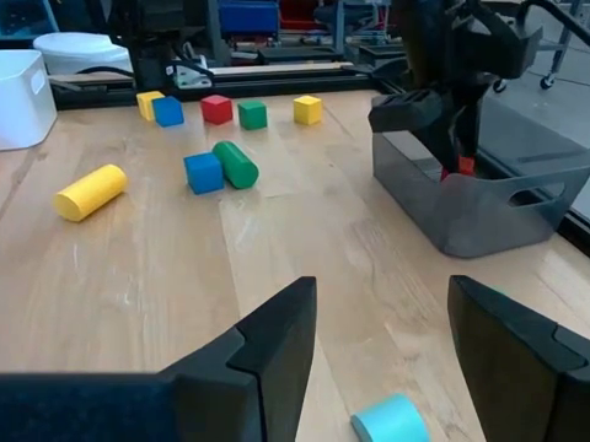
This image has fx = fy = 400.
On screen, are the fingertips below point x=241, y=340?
No.
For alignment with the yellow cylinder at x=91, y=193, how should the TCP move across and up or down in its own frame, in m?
Shift 0.241 m left and 0.044 m down.
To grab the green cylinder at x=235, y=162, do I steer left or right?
The answer is left.
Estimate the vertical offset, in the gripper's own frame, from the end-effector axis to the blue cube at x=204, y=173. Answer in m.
Move the gripper 0.037 m down.
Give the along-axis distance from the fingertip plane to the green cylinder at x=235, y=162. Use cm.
Roughly 30.8 cm ahead of the tips.
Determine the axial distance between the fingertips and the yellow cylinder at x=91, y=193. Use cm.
24.9 cm.
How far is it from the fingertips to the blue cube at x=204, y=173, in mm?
332 mm away.
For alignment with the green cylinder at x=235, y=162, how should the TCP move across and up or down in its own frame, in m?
It's 0.123 m left and 0.029 m down.
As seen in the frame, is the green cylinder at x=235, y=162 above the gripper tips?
Yes.
